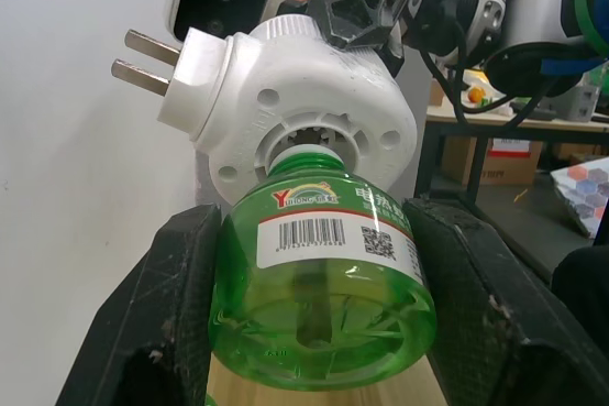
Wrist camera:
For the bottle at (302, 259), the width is 3.7 cm.
